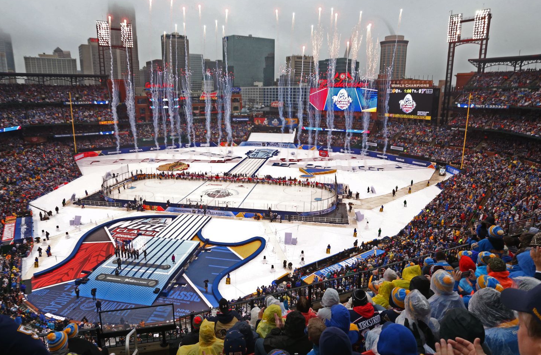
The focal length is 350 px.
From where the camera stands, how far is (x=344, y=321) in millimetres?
4919

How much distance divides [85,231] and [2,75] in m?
42.2

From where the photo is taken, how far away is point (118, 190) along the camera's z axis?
38620 mm

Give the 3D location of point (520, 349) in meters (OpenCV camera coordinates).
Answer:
(1.53, 1.05, 2.23)

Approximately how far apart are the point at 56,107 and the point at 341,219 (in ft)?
180

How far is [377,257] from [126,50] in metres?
62.7

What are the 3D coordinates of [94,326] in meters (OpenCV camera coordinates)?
(-6.71, 5.68, 13.50)

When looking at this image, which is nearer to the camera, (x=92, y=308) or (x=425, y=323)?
(x=425, y=323)

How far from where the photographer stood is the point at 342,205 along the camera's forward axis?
35.0m

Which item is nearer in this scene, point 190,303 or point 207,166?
point 190,303

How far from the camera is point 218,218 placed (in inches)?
1253

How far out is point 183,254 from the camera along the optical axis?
24277mm

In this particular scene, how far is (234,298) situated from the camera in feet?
65.0

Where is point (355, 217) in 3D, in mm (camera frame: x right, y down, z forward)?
(7583, 3613, 31998)

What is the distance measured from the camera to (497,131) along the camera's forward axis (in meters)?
46.3

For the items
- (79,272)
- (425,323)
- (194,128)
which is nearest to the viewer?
(425,323)

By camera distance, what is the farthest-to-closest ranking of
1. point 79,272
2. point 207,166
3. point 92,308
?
point 207,166, point 79,272, point 92,308

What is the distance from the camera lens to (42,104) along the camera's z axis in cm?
5820

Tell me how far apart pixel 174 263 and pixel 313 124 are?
5863cm

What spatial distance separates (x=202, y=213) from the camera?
32862 mm

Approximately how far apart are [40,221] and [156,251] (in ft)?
43.2

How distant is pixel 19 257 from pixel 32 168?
2395 cm

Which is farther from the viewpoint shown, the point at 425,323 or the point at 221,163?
the point at 221,163
